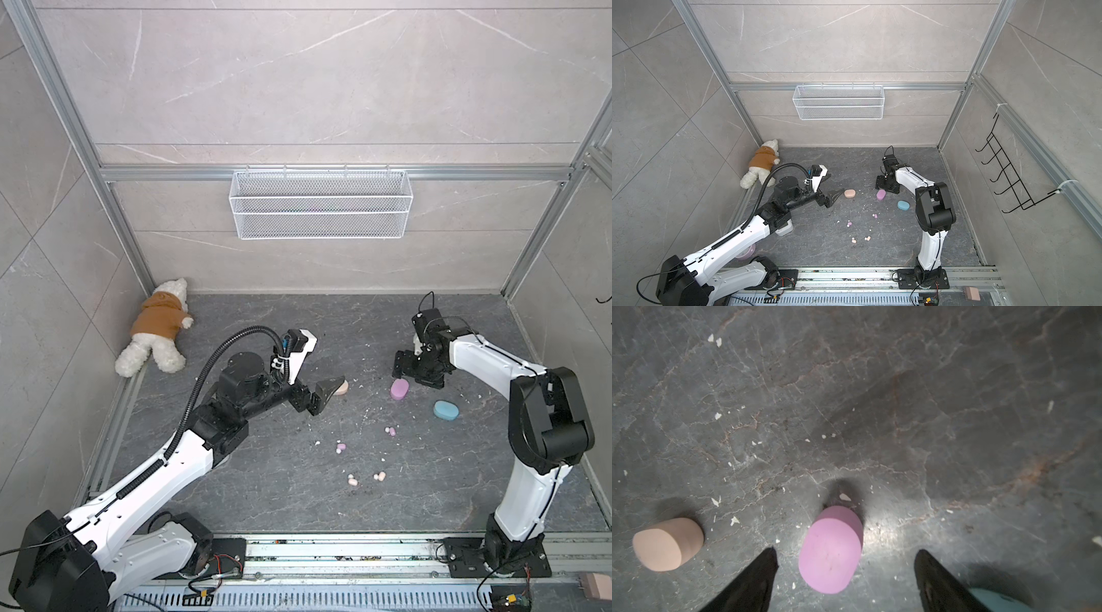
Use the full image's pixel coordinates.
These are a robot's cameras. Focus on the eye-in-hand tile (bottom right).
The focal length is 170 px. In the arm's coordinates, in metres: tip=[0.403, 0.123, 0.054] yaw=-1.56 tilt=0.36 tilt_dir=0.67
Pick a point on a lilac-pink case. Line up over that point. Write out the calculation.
Lilac-pink case: pixel (830, 550)
Going straight down, the gripper lands at: (851, 536)
Gap right in the picture ≈ -0.013 m
Gap up in the picture ≈ -0.011 m
Picture right, in the arm's axes = (cos(yaw), sin(yaw)) = (cos(-1.56), sin(-1.56)) = (0.011, -1.000)
Picture up, in the arm's axes = (-sin(yaw), cos(yaw)) = (1.000, 0.011)
Move = gap right * picture right + gap up * picture up = -0.013 * (0.011, -1.000) + (-0.011) * (1.000, 0.011) = (-0.011, 0.013) m
New position = tip + move = (0.403, 0.123) + (-0.011, 0.013) = (0.392, 0.136) m
Distance to move = sqrt((-0.011)^2 + 0.013^2) = 0.017 m
Lined up already (within 0.02 m)? 0.017 < 0.02, so yes
